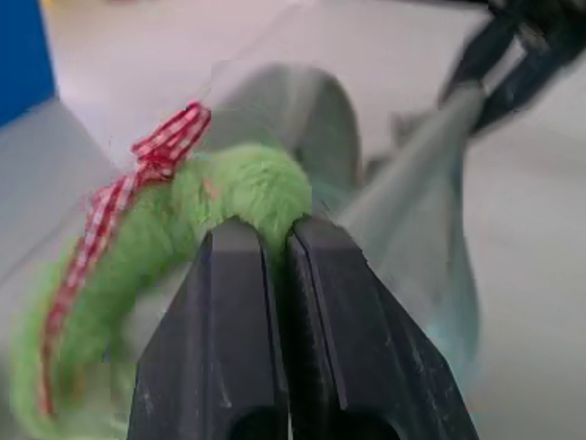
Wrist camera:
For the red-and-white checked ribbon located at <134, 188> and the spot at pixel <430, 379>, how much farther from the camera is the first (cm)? 4.4 cm.
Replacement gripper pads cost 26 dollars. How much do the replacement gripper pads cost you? They cost 26 dollars.
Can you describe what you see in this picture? Your dark gripper holds a fuzzy green object with a red-and-white checked ribbon, while another dark gripper in the blurry background holds a pale grey-green cloth-like item above a light surface.
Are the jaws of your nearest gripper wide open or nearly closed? Nearly closed
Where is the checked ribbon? It is on the fuzzy green object.
